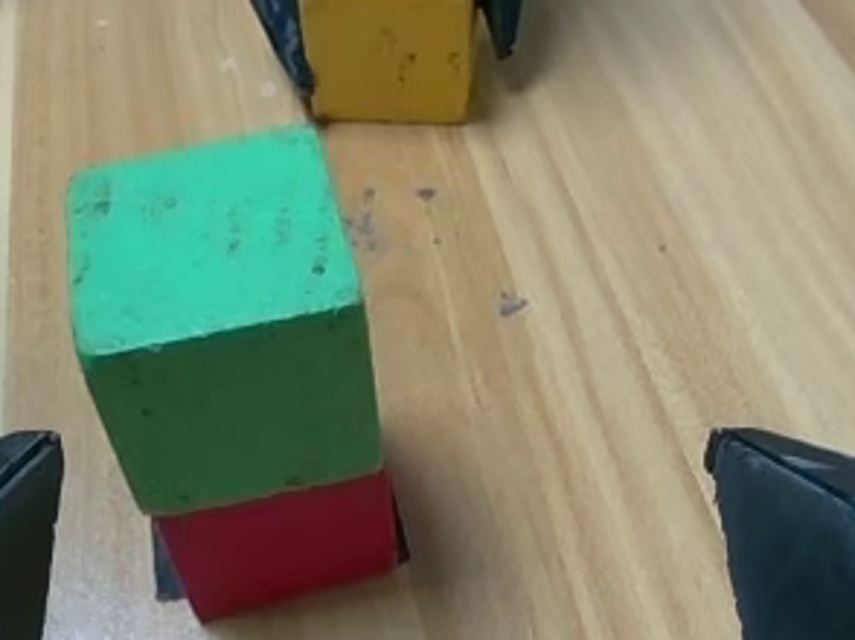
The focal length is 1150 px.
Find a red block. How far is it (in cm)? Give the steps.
Position in the image: (266, 551)
Edge pixels: (180, 570), (393, 524)
Span in the image = sqrt((393 - 180)^2 + (570 - 524)^2) = 218 px
Real span: about 3.9 cm
Distance = focal length * real span / span in the image = 1150 * 3.9 / 218 = 20.6 cm
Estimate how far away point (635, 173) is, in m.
0.278
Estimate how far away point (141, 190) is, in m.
0.174
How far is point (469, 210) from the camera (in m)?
0.277
